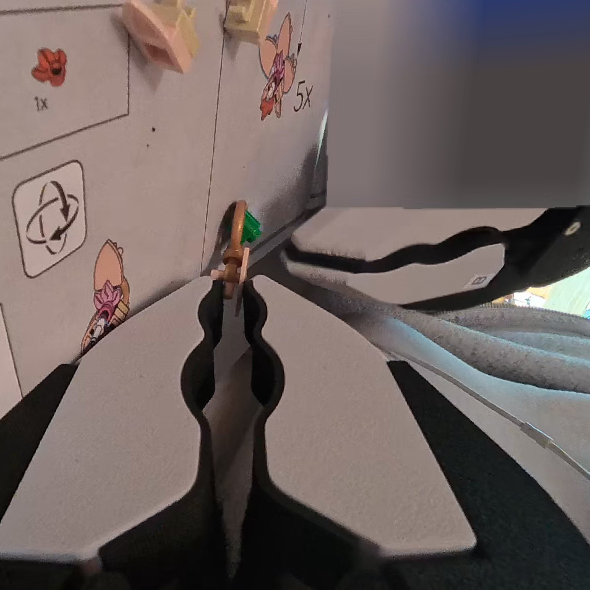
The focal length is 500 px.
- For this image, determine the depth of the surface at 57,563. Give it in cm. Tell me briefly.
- 5.8cm from the camera.
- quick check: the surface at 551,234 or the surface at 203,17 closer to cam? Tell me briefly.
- The surface at 203,17, it seems.
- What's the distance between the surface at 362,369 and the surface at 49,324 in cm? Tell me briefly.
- About 5.8cm.
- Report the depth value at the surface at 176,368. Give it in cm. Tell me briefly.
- Roughly 9.1cm from the viewpoint.
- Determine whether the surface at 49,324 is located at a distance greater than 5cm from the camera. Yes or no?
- yes
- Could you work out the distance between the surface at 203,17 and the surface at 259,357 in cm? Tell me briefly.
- approx 6.9cm
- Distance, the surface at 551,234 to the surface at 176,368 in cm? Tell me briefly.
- Best guess: 15.5cm.
